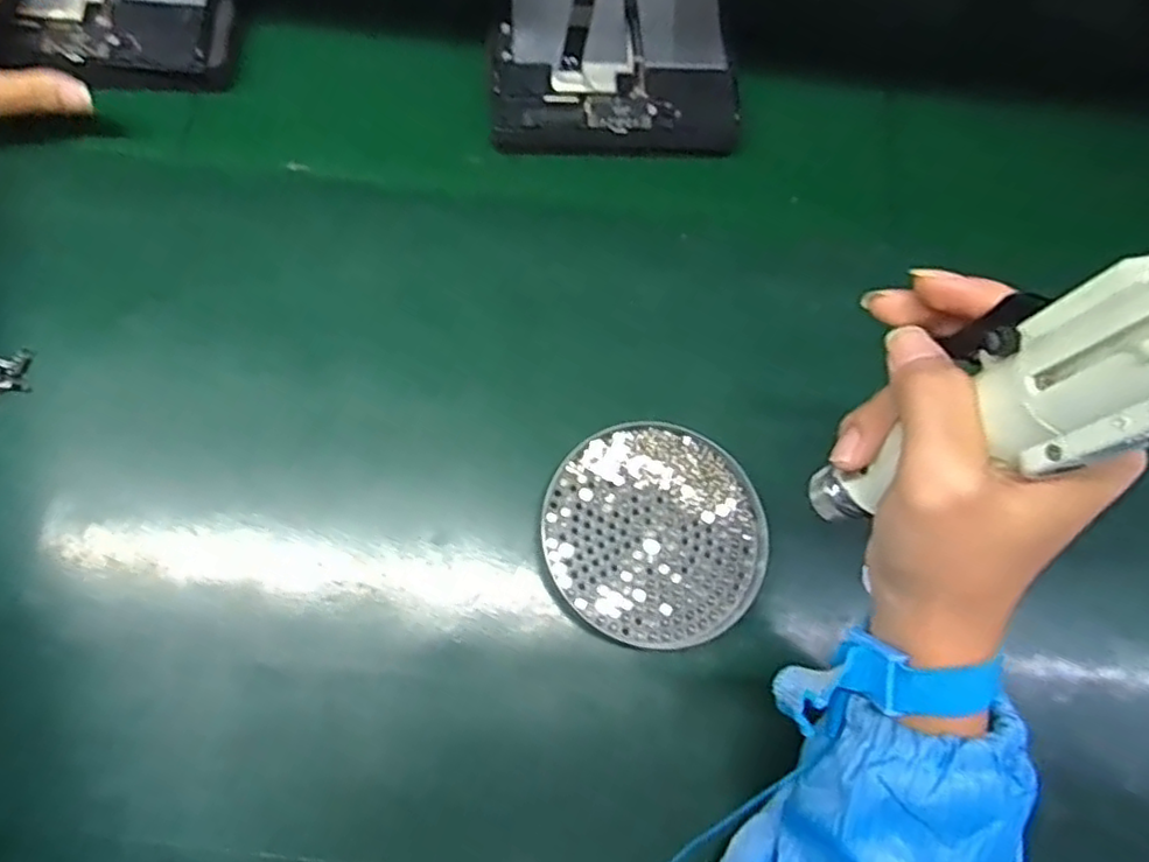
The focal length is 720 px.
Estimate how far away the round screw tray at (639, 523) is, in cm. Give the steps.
Opposite edges: (537, 536), (769, 538)
Real size ≈ 12.1 cm
Size in the image = √((769 - 537)² + (538 - 536)²) = 232 px
Depth = focal length · real size / size in the image = 720 · 12.1 / 232 = 37.6 cm
